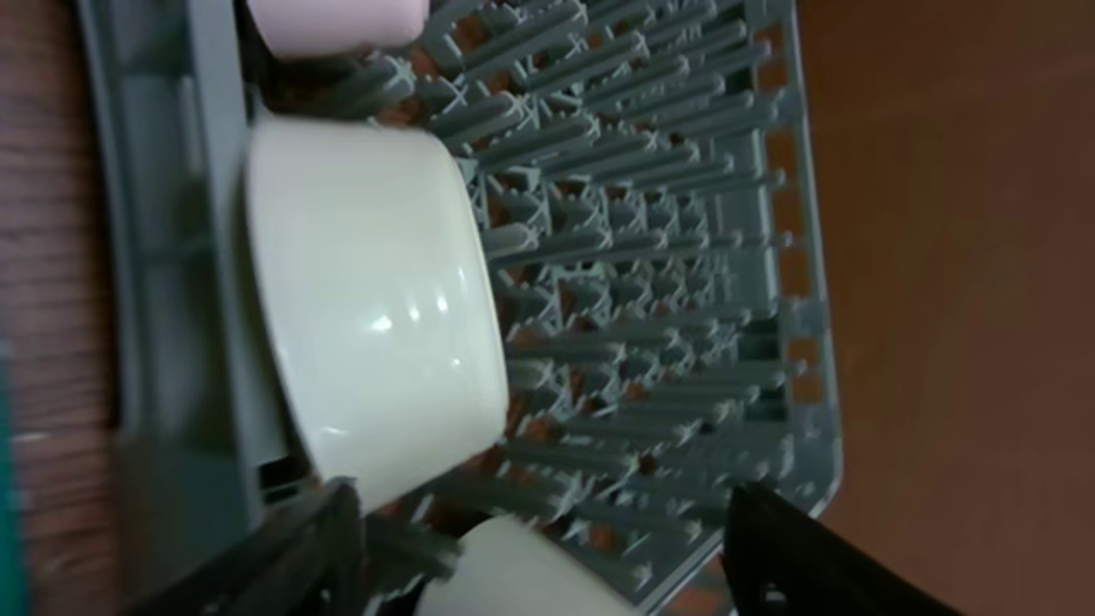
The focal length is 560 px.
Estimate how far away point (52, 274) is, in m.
0.179
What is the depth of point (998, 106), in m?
0.527
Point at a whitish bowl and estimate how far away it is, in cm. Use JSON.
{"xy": [368, 325], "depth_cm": 13.5}
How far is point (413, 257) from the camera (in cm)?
14.4
